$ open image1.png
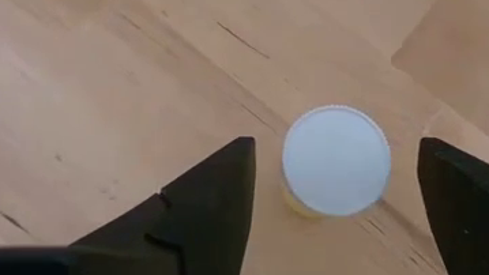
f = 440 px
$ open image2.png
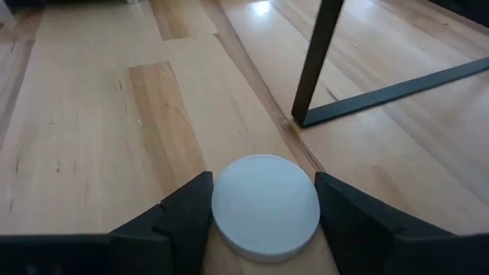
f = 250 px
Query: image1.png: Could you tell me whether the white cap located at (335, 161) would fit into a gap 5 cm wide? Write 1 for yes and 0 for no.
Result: 1
